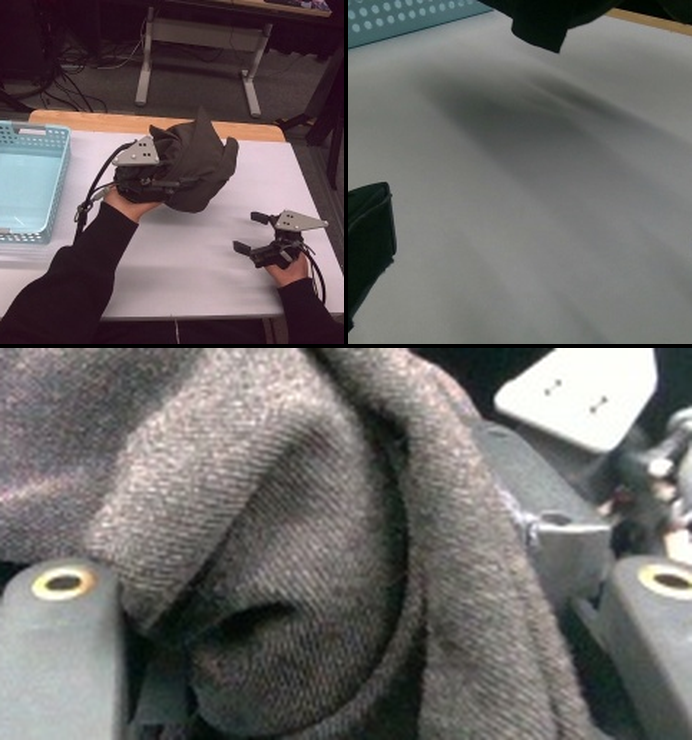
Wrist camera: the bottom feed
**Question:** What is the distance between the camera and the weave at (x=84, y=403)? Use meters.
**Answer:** ~0.075 m

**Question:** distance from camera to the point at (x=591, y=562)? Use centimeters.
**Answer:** ~8.5 cm

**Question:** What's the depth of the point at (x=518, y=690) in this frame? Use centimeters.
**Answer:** ~7.2 cm

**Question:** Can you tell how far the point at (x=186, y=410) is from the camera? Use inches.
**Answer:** ~2.8 in

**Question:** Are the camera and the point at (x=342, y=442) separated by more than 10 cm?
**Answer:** No

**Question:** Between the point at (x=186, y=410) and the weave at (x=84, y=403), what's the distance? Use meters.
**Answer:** ~0.013 m

